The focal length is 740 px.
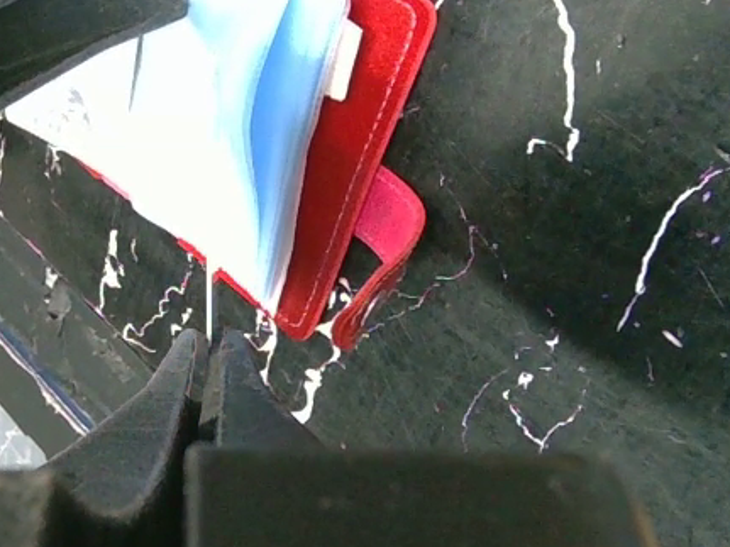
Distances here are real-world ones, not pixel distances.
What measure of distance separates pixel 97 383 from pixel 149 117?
0.146 meters

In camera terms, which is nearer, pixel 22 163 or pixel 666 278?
pixel 666 278

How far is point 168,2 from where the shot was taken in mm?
193

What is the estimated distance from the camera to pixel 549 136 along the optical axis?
0.541 ft

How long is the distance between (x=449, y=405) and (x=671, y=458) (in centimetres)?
5.4

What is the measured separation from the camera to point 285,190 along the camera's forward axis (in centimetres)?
19.7

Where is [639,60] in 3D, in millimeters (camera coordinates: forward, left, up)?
(151, -52, 41)

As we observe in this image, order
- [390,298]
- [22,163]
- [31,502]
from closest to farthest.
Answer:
[31,502] < [390,298] < [22,163]

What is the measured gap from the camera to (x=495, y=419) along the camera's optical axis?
19.8 centimetres

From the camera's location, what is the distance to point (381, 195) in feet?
0.627

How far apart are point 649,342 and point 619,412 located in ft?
0.064

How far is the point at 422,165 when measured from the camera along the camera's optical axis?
184 millimetres

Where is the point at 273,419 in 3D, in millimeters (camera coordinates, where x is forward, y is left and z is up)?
(94, 12, -19)

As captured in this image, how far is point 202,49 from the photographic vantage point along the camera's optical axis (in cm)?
19.7

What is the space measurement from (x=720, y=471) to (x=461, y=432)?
0.061m

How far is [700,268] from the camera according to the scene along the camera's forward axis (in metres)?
0.157

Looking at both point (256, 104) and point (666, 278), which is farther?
point (256, 104)

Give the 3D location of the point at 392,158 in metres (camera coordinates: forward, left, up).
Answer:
(0.189, -0.006, 0.029)

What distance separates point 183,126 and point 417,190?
0.242ft

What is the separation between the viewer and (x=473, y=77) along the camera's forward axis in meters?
0.170

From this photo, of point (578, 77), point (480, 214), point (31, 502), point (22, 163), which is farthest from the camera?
point (22, 163)

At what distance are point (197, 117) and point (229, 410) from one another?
0.430ft

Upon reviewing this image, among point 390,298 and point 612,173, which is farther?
point 390,298
